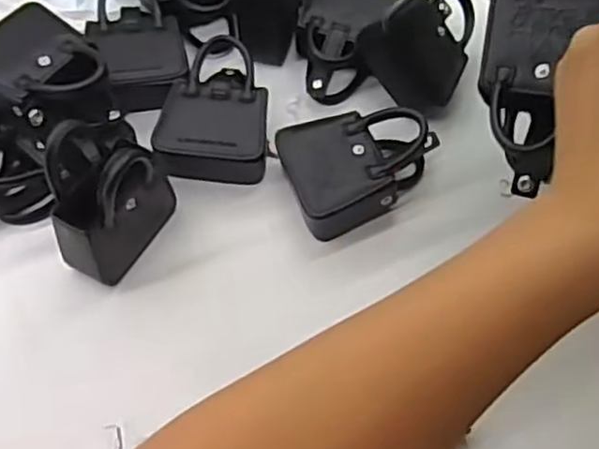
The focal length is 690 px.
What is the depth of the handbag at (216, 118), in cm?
49.2
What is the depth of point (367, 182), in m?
0.450
